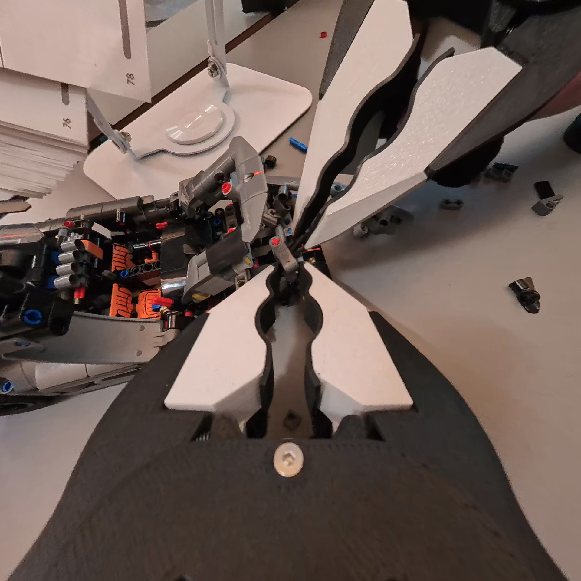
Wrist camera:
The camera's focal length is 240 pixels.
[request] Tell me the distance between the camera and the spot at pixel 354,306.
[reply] 98 mm
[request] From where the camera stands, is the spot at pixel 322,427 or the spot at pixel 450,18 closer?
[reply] The spot at pixel 450,18
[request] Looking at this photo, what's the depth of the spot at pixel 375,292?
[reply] 173 mm
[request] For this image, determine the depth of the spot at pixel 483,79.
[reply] 88 mm
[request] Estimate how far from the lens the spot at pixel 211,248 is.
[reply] 119 mm
